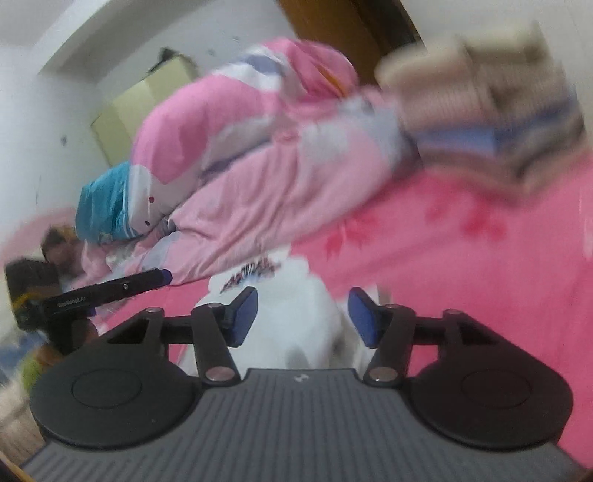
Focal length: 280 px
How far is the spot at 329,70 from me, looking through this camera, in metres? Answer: 0.703 metres, roughly.
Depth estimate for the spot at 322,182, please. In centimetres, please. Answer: About 53.5 centimetres from the camera.
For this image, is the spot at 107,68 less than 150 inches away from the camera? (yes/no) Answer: yes
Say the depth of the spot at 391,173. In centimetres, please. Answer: 49.7 centimetres, roughly.
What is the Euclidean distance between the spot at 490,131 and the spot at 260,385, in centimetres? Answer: Close to 34.6 centimetres.
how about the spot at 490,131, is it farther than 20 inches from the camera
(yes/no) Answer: no
